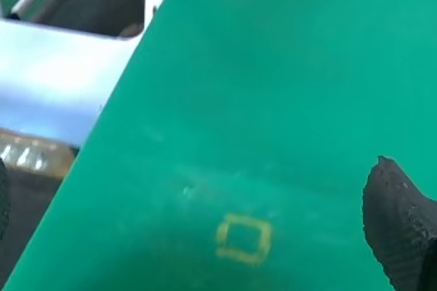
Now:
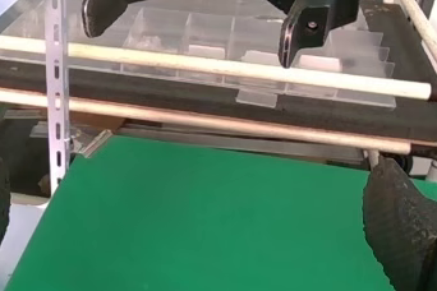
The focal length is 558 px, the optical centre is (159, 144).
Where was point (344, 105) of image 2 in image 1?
out of view
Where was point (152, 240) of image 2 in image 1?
[271, 66]
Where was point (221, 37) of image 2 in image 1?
out of view
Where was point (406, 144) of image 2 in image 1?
out of view
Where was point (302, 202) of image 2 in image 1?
out of view
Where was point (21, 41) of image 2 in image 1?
out of view
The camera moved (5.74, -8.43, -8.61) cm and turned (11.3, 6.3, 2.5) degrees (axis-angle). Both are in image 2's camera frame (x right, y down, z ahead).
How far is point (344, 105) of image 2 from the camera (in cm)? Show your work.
Same point in image 1: out of view, so can't triangulate
Estimated depth: about 100.9 cm
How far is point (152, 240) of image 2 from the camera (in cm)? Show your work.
Same point in image 1: (271, 66)
Lens distortion: small
With the camera's turn undone = (271, 66) rotated by (-11.3, -6.3, -2.5) degrees = (206, 174)
Shift in y = 174 - 240 = -66 px
Pixels from centre = 174 - 144 = 30 px
Depth = (focal length * move down - pixels from centre * move ahead) / shift = (558 * (-8.43) - 30 * (-8.61)) / (-66) = (-4703.94 - (-258.3)) / (-66) = -4445.64 / (-66) = 67.4 cm
